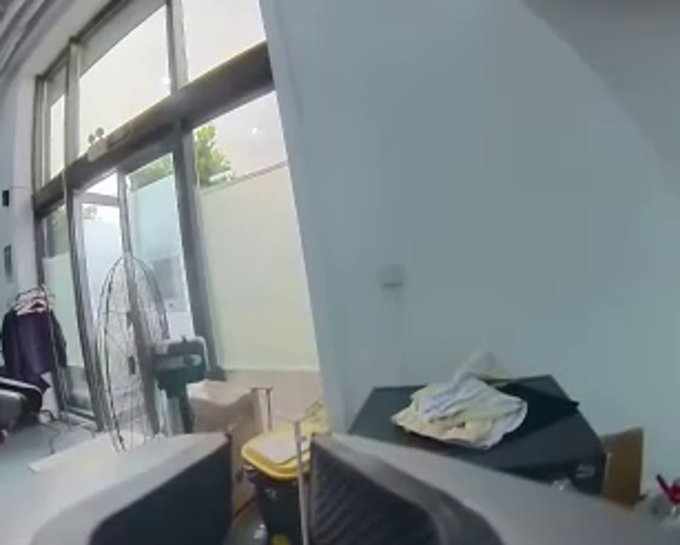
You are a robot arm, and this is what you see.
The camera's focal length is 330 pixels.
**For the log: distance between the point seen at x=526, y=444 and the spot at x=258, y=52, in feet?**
7.4

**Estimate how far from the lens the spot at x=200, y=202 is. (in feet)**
7.0

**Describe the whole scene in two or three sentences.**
This is an indoor room with tall, dark-framed windows and a glass door on the left, and a plain pale wall on the right. A large fan stands near the windows, with dark clothing hanging on a rack at the far left and a black bin with a yellow rim near the middle. On the right, a crumpled pile of light-colored cloth lies on a black box-like surface, and the gripper's two jaws show along the bottom.

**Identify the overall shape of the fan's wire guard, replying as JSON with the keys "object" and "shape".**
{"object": "fan guard", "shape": "round"}

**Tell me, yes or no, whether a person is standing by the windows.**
No, nobody is there.

